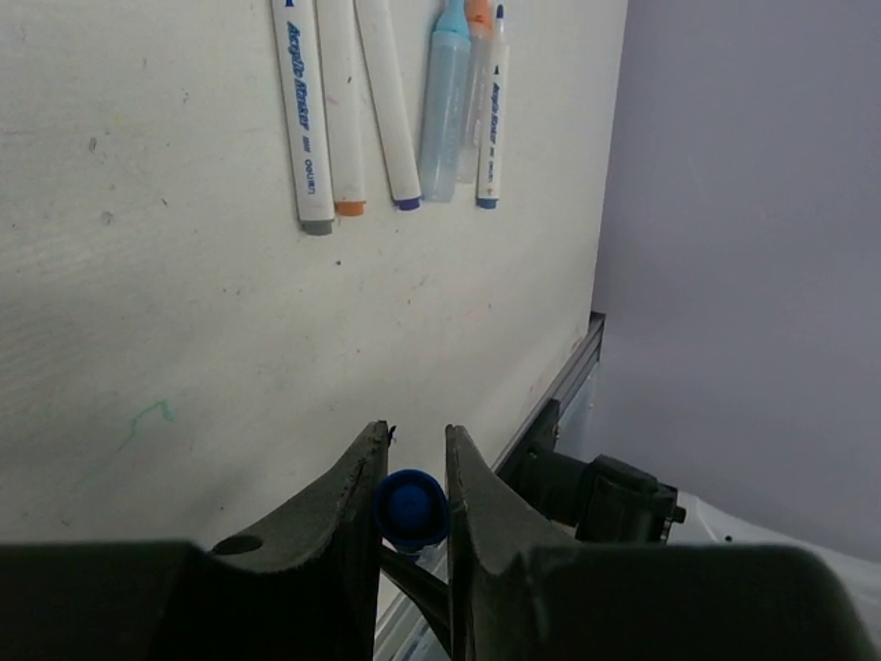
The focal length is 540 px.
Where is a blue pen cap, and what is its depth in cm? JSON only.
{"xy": [410, 508], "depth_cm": 11.1}
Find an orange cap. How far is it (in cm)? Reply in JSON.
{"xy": [344, 207], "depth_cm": 22.0}
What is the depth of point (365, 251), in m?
0.249
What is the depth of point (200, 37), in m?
0.155
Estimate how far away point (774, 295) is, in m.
0.624
